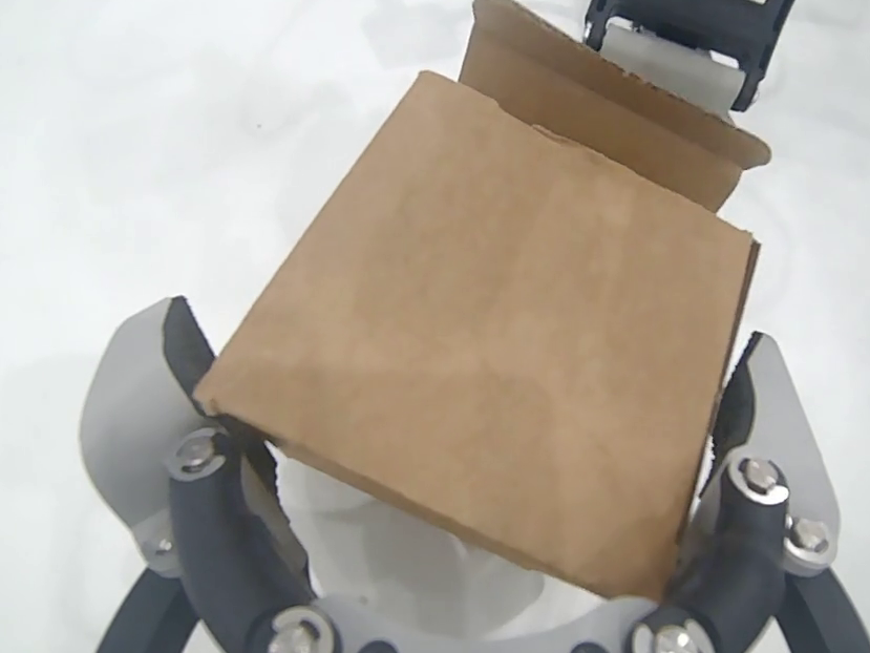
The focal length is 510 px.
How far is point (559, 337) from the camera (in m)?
0.10
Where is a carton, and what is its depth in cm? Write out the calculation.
Position in the image: (501, 318)
Edges: (333, 193), (718, 394)
Span in the image = sqrt((718 - 333)^2 + (394 - 193)^2) = 434 px
Actual span: about 9.2 cm
Depth = focal length * actual span / span in the image = 510 * 9.2 / 434 = 10.8 cm
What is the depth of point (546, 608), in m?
0.14
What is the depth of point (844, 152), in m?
0.25
